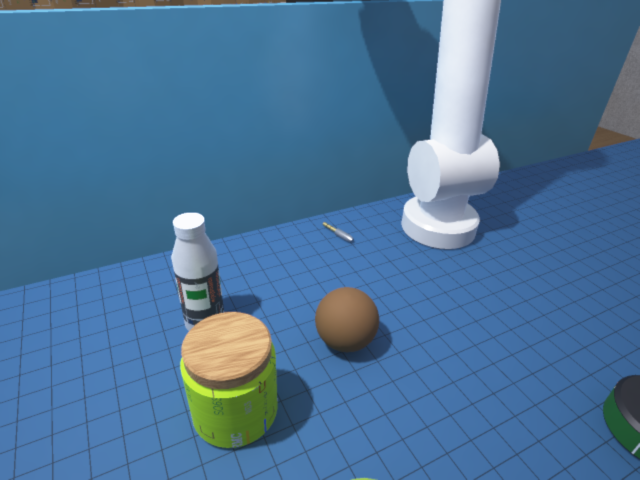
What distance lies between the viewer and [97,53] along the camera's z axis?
59.2 centimetres

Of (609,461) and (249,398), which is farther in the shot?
(609,461)

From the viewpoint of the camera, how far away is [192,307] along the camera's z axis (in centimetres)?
47.6

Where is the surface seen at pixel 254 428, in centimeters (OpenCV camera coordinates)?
(-5.7, 16.5, 38.3)

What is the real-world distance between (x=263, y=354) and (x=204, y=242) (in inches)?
5.77

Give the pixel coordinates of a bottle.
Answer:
(196, 270)

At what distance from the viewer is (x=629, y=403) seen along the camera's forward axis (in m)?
0.405

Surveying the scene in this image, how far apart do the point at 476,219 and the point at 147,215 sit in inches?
21.28

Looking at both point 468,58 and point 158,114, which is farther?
point 158,114

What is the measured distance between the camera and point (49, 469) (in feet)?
1.221

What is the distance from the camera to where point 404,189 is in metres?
1.004

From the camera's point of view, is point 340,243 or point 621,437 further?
point 340,243

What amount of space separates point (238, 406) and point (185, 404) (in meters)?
0.101

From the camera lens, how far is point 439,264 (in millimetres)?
624

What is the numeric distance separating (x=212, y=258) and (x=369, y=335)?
18.3cm

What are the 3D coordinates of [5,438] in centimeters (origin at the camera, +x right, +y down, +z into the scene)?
(-28.3, 17.9, 39.3)

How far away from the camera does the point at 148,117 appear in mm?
665

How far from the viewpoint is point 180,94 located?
26.34 inches
